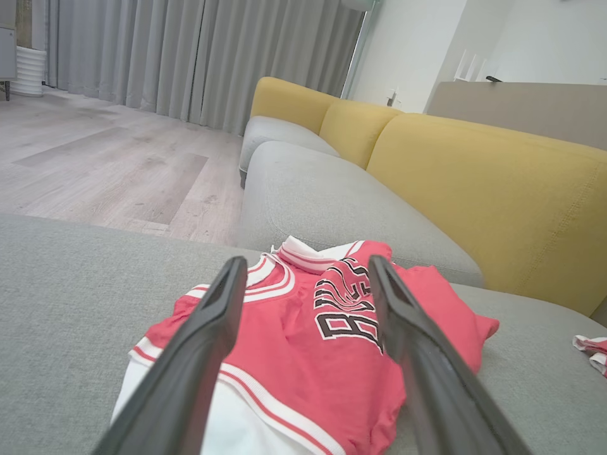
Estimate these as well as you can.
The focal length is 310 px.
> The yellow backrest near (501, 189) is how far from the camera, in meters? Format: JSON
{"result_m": 0.80}
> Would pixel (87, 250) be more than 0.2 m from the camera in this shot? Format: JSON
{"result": true}
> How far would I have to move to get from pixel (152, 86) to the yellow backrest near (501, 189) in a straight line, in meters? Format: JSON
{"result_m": 3.43}
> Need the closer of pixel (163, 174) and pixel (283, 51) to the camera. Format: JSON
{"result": "pixel (163, 174)"}
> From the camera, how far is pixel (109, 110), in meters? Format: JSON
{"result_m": 2.74}
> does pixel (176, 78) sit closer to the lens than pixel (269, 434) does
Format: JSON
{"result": false}
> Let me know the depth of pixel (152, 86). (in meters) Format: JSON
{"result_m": 3.18}
